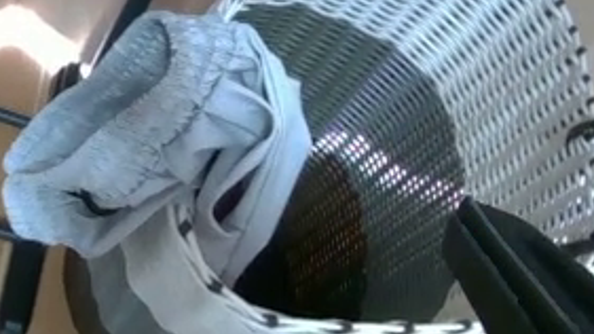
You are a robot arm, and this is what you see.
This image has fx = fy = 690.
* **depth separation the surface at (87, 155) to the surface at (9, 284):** 305 mm
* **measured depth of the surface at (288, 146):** 384 mm
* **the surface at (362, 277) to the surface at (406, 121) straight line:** 184 mm
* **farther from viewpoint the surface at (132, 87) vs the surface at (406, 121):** the surface at (406, 121)
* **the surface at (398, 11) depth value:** 774 mm
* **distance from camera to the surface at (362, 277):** 807 mm
